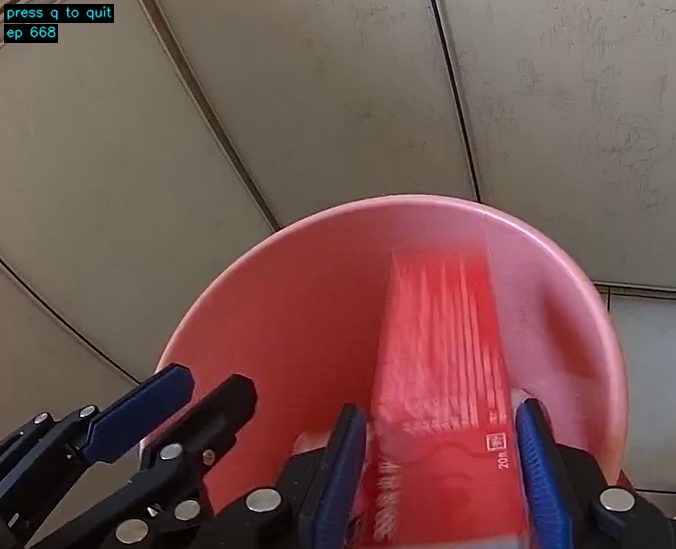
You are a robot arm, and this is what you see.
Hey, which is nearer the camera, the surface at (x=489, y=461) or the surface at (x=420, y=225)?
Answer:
The surface at (x=489, y=461) is closest.
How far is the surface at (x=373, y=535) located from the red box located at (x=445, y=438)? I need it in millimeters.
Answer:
Estimated: 30 millimeters.
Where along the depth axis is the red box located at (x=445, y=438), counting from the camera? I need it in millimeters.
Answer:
105 millimeters.
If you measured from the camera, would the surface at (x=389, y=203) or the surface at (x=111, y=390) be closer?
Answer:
Should be the surface at (x=389, y=203).
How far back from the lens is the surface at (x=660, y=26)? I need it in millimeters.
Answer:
Roughly 306 millimeters from the viewpoint.
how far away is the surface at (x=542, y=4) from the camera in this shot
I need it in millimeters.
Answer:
Maybe 354 millimeters.
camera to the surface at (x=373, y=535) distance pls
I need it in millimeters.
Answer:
It's about 97 millimeters away.
